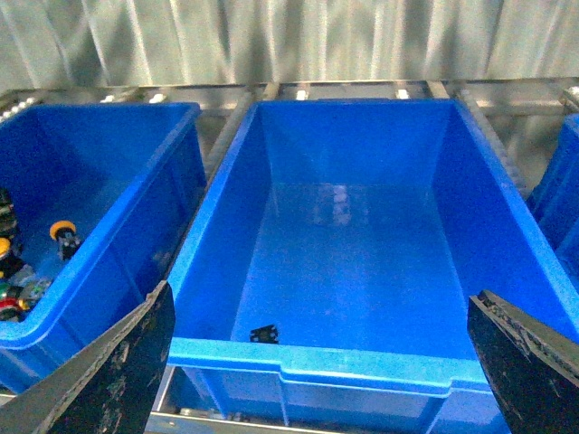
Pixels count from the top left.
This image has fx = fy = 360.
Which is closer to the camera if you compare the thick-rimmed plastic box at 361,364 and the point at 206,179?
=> I'd say the thick-rimmed plastic box at 361,364.
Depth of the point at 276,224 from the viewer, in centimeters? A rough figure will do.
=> The point at 276,224 sits about 66 centimeters away.
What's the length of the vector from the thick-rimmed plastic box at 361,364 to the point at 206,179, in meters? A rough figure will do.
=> It comes to 0.52 meters.
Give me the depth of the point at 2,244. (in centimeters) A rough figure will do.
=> About 53 centimeters from the camera.
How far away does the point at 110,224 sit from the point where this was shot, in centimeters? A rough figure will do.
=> Close to 40 centimeters.
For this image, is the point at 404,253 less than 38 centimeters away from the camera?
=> no
